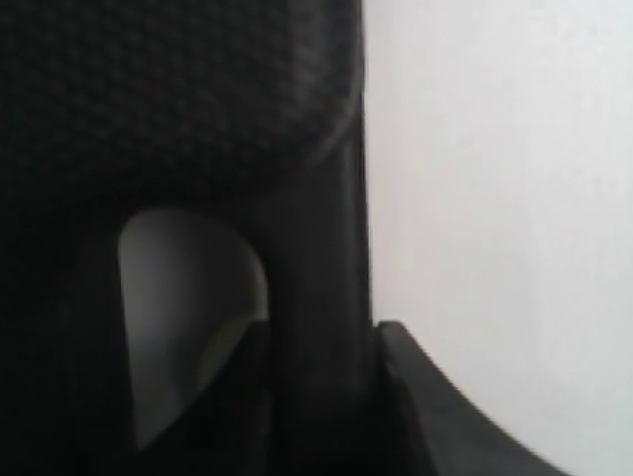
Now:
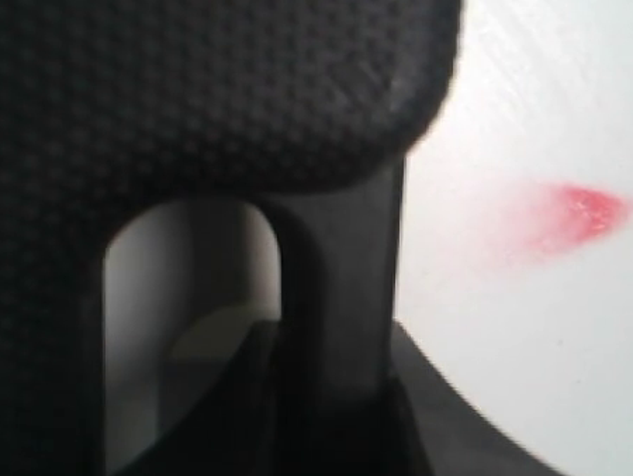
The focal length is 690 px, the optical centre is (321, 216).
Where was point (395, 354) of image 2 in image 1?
on the gripper
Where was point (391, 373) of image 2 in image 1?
on the gripper
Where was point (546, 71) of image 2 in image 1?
out of view
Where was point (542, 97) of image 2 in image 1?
out of view
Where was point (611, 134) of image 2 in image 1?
out of view
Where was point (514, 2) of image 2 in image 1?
out of view
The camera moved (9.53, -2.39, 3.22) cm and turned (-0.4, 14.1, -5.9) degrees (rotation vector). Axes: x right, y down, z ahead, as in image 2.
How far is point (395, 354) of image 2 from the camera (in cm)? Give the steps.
Same point in image 1: it moves with the camera, so can't triangulate
Estimated depth ≈ 10.2 cm
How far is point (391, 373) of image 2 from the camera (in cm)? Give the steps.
Same point in image 1: it moves with the camera, so can't triangulate
Estimated depth ≈ 9.6 cm
